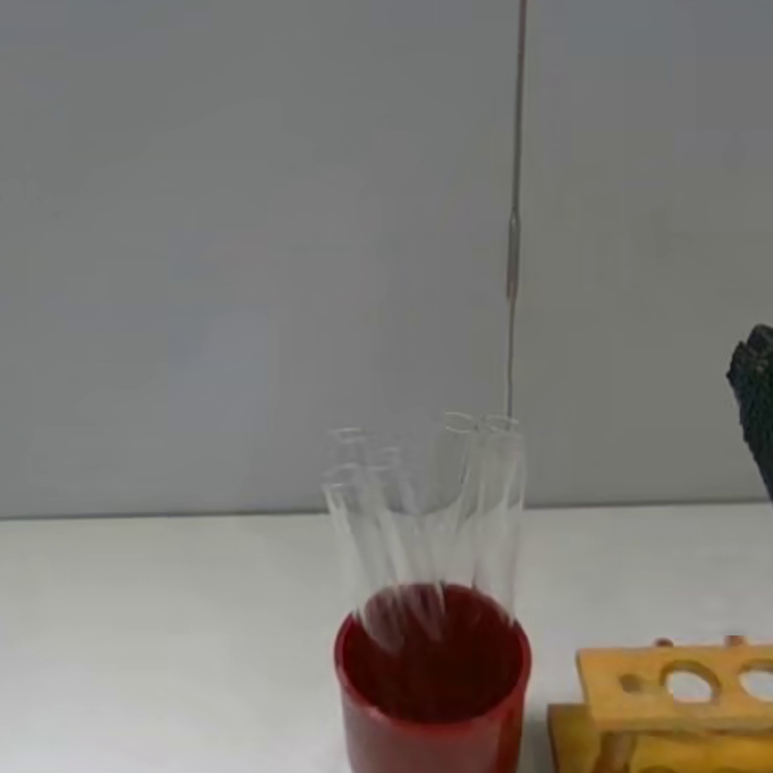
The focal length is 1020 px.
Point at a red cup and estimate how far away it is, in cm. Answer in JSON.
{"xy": [427, 693], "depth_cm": 47.6}
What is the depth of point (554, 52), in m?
0.473
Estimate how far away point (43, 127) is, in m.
0.518
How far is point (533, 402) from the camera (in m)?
0.581
